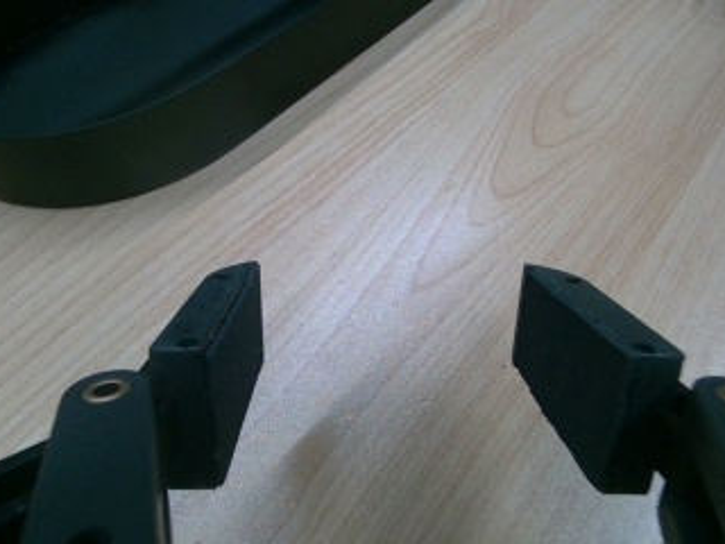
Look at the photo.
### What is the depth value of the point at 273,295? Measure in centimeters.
approx. 14.5 centimeters

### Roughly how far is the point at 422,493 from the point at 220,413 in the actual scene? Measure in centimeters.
approx. 5.9 centimeters

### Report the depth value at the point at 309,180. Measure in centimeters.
approx. 17.3 centimeters

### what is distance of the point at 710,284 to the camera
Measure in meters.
approx. 0.139 meters

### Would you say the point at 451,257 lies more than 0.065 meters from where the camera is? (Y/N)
Y

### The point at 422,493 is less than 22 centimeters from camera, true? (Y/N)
Y

